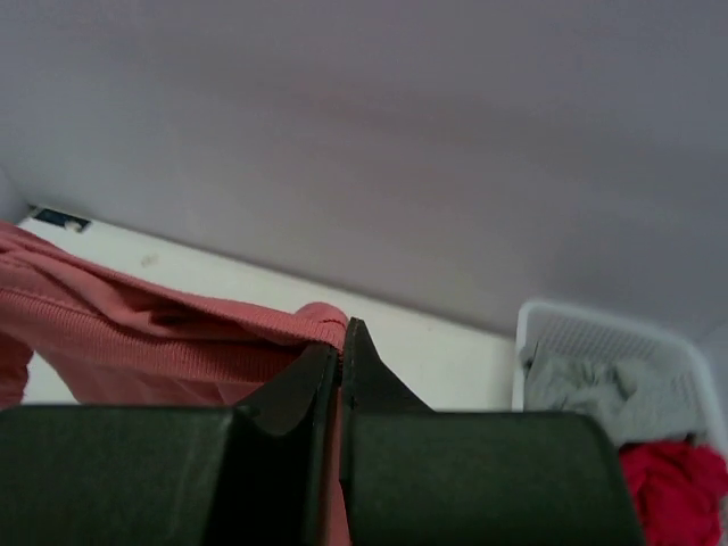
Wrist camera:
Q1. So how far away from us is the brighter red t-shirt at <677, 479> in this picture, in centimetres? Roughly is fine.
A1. 50 cm.

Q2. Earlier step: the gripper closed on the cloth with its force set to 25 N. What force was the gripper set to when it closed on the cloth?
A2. The gripper force was set to 25 N.

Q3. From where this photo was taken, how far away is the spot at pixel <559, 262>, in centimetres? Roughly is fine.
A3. 61 cm.

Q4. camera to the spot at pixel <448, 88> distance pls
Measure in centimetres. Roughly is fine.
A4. 48 cm.

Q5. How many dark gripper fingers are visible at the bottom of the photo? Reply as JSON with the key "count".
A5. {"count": 2}

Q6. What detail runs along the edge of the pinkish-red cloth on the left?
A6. A line of stitching

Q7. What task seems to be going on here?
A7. The gripper seems to be handling laundry, holding up a piece of clothing over a white surface.

